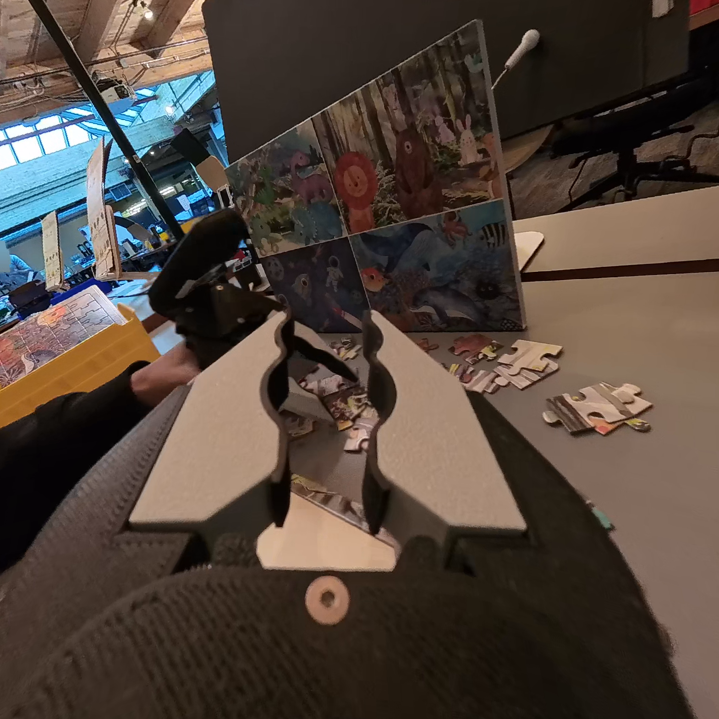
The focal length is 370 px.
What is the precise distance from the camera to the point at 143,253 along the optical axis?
14.026 ft

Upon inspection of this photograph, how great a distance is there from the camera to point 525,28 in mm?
254

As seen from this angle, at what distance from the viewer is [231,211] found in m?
0.26

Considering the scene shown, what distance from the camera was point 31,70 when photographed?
4293mm

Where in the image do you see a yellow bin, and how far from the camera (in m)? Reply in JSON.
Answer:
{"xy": [47, 381], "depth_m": 0.497}

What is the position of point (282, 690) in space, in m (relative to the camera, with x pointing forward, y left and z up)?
(0.043, 0.009, -0.038)

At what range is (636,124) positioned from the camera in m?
1.62

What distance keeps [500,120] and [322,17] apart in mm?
213

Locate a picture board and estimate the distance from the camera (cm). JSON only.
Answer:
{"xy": [390, 210], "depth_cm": 33.0}

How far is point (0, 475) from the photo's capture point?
30.4cm

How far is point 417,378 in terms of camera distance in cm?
9.9

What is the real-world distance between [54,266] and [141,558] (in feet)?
8.89

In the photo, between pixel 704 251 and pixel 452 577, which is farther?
pixel 704 251

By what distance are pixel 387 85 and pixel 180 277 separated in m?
0.21

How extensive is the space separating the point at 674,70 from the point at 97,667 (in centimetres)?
34.8

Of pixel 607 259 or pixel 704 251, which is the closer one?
pixel 704 251

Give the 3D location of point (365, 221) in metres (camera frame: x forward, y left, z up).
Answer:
(0.350, -0.003, 0.133)

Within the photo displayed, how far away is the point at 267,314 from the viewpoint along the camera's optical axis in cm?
33.2

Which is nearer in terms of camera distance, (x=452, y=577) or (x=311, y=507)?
(x=452, y=577)
